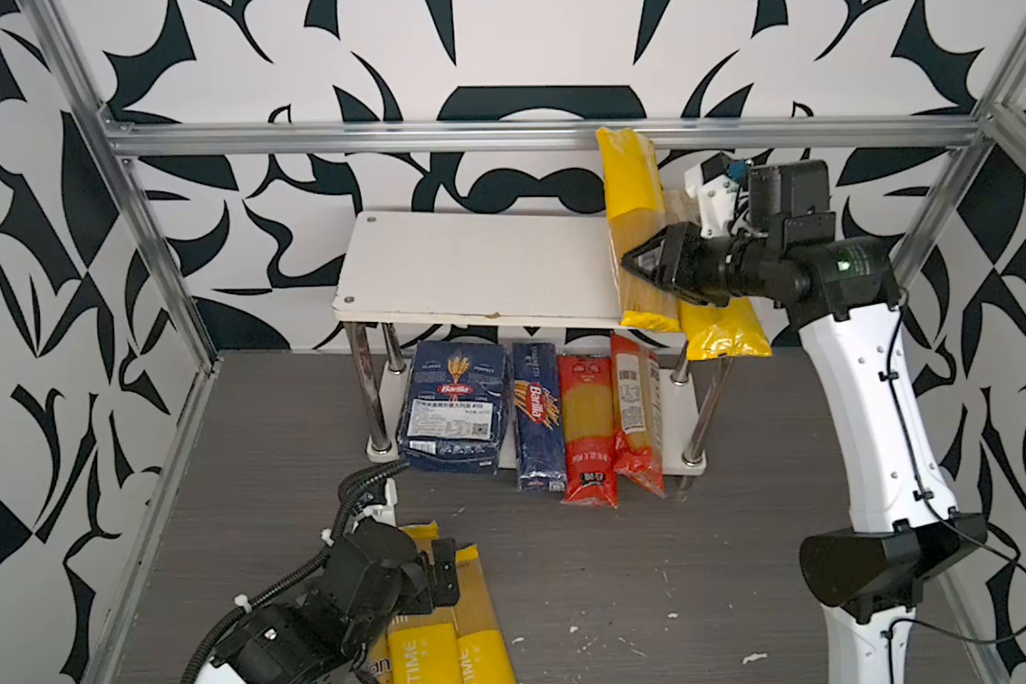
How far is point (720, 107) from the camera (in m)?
0.934
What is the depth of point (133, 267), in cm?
106.2
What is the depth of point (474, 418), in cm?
97.2
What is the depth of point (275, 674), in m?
0.511
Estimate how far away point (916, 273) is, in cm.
110.7
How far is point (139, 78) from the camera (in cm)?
90.2
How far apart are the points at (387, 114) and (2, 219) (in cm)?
48.3
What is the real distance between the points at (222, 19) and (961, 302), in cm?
107.6
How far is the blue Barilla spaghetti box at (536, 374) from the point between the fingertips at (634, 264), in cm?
31.5
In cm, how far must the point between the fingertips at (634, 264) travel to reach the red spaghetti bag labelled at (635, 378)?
29.4
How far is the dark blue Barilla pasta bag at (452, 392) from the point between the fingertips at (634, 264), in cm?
33.7
